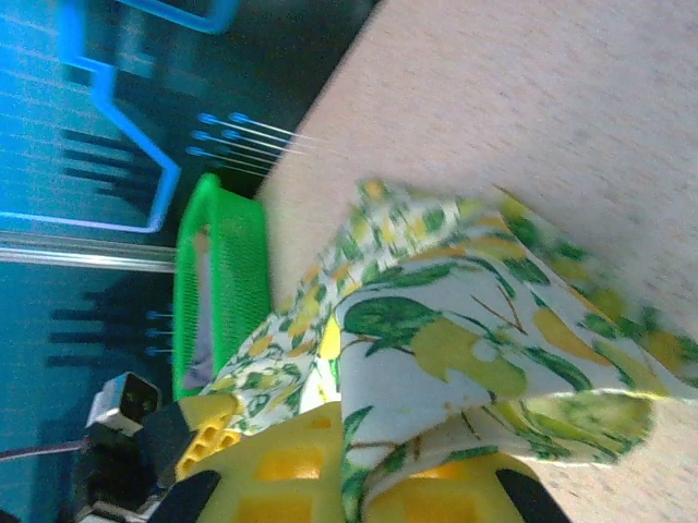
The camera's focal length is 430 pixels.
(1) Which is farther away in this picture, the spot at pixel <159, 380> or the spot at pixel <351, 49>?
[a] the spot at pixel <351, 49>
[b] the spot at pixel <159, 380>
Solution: b
